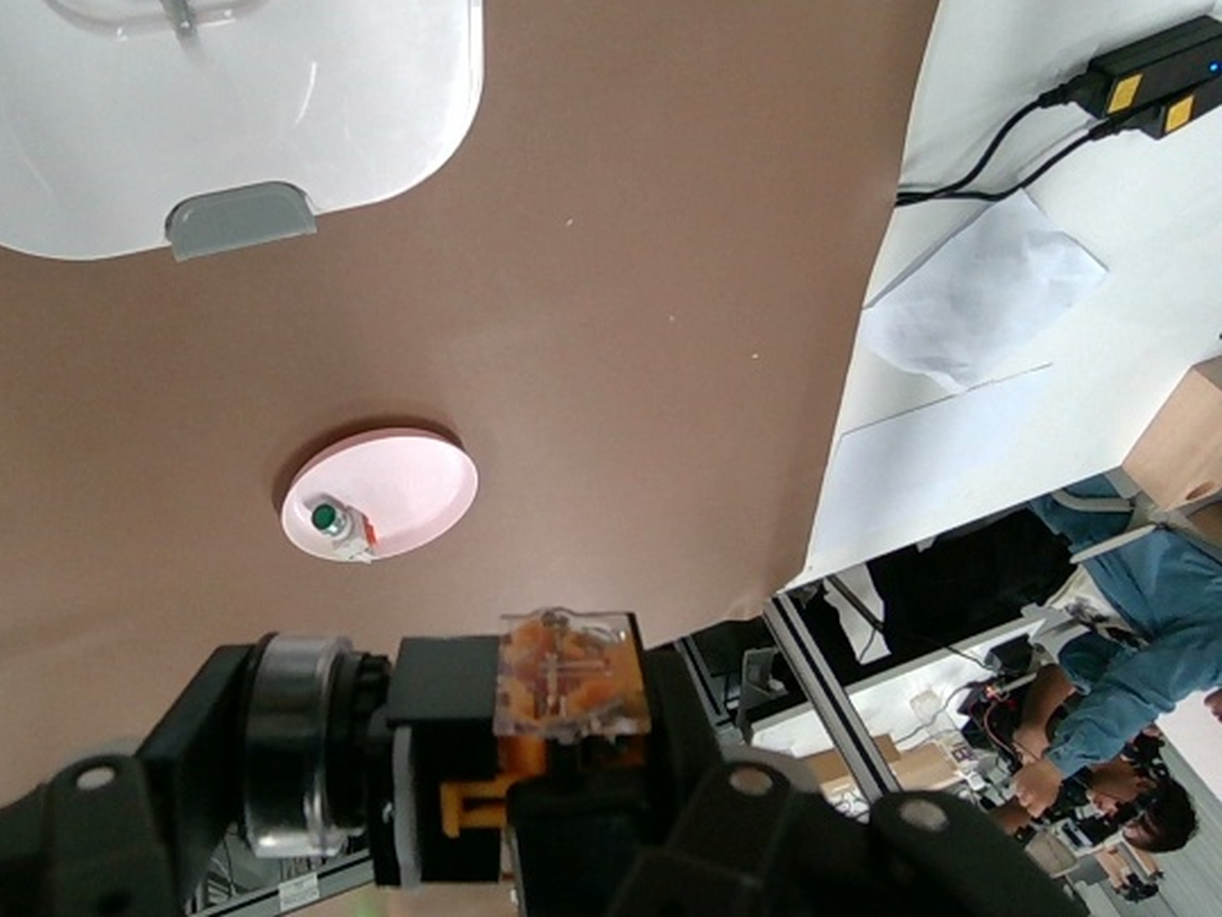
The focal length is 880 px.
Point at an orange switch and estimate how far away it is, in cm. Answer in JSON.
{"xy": [566, 673], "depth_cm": 13.8}
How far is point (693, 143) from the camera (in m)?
0.642
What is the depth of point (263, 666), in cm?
14.1
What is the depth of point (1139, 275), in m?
0.983
